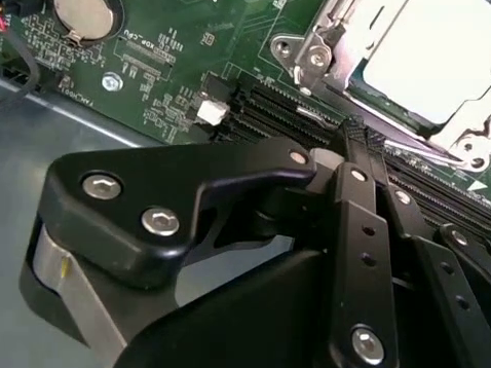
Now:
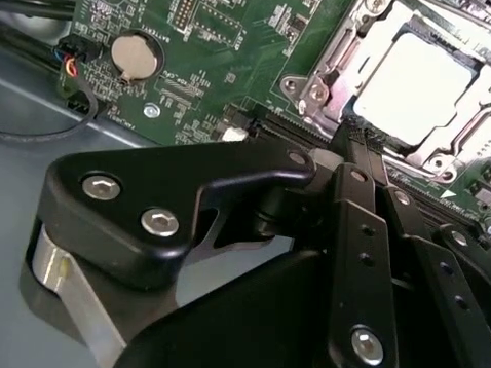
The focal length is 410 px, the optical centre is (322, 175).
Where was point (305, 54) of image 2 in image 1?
[302, 6]
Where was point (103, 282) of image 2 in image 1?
on the gripper
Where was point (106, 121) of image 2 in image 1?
[54, 95]
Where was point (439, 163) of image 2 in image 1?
[468, 147]
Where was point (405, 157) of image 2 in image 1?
[426, 140]
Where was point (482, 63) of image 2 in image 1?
out of view
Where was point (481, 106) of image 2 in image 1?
out of view
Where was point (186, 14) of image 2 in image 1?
out of view
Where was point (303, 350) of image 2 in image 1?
on the gripper
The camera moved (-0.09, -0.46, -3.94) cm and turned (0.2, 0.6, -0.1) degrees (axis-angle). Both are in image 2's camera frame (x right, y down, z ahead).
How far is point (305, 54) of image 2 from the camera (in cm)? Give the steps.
In image 1: (302, 6)
Lens distortion: small
With the camera's turn undone = (302, 6) rotated by (-0.2, -0.6, 0.1) degrees = (298, 8)
Shift in y = 8 - 54 = -46 px
Pixels from centre = 8 - 175 = -167 px
Depth = (focal length * move down - pixels from centre * move ahead) / shift = (410 * (-0.46) - (-167) * (-3.94)) / (-46) = (-188.6 - 657.98) / (-46) = -846.58 / (-46) = 18.4 cm
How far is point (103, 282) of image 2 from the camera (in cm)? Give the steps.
In image 1: it moves with the camera, so can't triangulate
Depth by eye ≈ 6.9 cm
